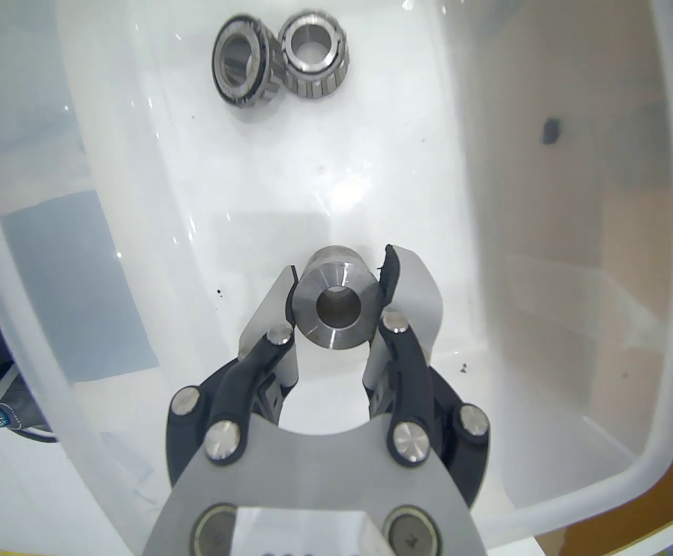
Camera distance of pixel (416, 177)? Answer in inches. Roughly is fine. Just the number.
6
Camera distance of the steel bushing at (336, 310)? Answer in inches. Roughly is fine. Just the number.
4
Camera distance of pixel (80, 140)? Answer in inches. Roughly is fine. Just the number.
5
